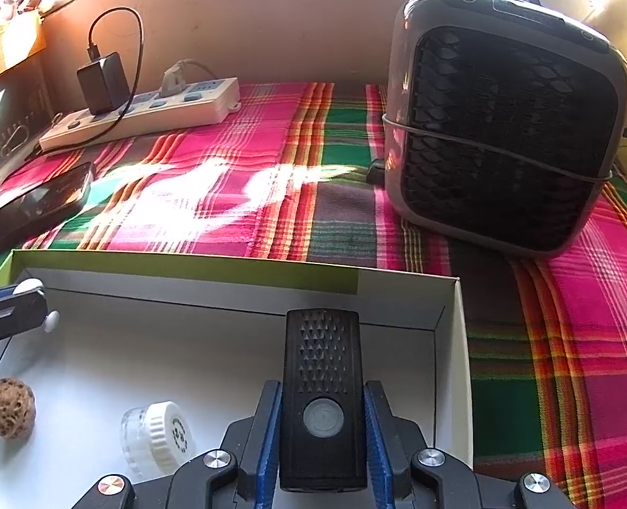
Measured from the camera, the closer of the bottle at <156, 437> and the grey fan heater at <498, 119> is the bottle.
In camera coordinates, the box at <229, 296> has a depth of 15.0 centimetres.
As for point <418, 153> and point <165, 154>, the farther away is point <165, 154>.
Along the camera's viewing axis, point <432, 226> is 18.0 centimetres out.
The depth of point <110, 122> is 31.5 centimetres.
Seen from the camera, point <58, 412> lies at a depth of 12.2 centimetres.
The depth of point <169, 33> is 39.1 centimetres.
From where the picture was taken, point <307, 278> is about 13.4 centimetres away.
